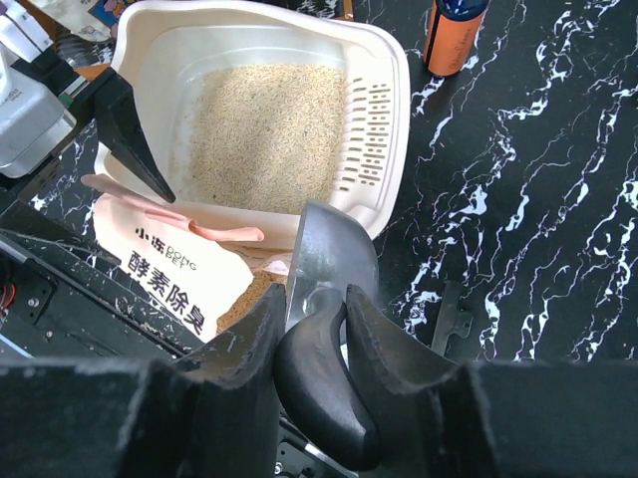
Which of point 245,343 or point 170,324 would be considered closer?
point 245,343

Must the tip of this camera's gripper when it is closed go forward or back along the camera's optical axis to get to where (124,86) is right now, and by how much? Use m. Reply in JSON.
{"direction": "forward", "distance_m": 0.098}

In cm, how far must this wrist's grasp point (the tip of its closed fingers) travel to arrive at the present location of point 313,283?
1.2

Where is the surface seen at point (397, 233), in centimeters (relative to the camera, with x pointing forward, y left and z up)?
(52.7, -10.0, 1.3)

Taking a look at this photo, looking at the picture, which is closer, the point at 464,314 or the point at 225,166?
the point at 464,314

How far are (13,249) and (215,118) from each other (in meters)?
0.390

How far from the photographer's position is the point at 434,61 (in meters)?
0.497

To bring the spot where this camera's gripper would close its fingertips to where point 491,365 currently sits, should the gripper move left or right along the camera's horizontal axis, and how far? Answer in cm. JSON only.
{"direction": "right", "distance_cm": 1.7}

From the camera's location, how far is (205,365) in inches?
2.90

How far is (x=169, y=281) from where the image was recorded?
0.357 meters

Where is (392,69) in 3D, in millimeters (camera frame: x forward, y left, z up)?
(449, -80, 201)

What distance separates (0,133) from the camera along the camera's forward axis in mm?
176

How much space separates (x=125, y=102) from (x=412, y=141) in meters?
0.379

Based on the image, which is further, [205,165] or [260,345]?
[205,165]

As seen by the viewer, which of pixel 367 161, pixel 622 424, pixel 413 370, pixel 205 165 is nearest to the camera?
pixel 622 424

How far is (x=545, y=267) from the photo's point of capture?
49.6 centimetres

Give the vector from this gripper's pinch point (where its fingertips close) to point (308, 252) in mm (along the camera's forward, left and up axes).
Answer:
(16, 4, 16)

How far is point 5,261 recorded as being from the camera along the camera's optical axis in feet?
1.961

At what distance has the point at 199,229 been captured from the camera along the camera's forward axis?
30.4 centimetres

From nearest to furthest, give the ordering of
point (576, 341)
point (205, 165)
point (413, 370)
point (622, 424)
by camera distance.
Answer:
point (622, 424) → point (413, 370) → point (576, 341) → point (205, 165)

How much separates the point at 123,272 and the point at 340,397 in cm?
58.4

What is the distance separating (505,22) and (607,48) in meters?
0.132

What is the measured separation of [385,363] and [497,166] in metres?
0.506

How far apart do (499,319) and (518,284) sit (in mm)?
51

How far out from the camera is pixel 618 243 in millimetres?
485

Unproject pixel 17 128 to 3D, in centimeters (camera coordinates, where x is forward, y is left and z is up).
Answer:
(17.9, 14.2, 5.3)

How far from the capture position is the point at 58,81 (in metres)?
0.224
